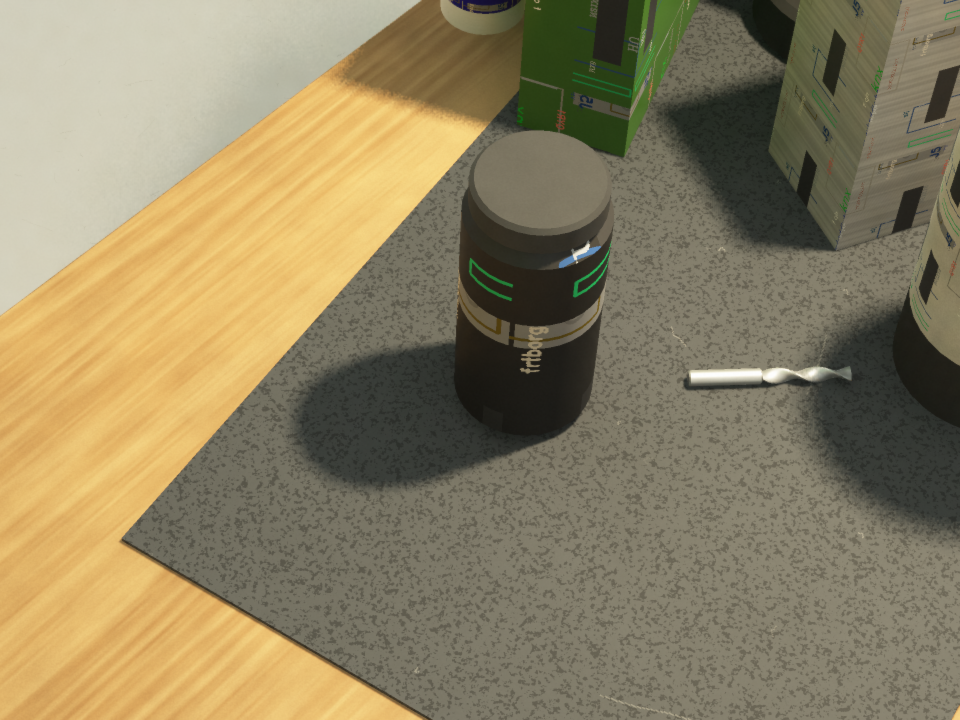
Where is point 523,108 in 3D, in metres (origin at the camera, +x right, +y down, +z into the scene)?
(0.022, -0.127, 1.032)

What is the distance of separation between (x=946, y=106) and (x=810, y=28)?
0.073m

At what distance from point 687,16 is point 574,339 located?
283mm

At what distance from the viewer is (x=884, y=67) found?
90.0 cm

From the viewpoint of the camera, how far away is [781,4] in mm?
1058

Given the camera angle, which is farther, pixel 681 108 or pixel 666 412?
pixel 681 108

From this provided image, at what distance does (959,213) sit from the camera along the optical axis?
85.5cm

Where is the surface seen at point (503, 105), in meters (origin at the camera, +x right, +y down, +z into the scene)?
(0.012, -0.132, 1.055)

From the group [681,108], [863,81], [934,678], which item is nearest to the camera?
[934,678]

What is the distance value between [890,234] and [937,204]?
123 mm

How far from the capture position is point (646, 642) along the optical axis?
2.817 ft

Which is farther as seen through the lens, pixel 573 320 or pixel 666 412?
pixel 666 412

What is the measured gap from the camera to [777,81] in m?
1.070

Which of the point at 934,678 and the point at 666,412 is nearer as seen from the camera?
the point at 934,678

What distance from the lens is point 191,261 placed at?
0.982 metres

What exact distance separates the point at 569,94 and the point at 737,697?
32.5 cm

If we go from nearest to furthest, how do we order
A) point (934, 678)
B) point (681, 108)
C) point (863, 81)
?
point (934, 678), point (863, 81), point (681, 108)

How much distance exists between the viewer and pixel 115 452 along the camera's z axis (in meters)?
0.911

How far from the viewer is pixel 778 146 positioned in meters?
1.024

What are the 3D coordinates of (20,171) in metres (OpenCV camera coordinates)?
(-0.481, -0.197, 2.132)

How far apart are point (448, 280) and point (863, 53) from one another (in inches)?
8.71

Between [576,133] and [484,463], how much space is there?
0.205 metres

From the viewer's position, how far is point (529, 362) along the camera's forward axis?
0.873 m
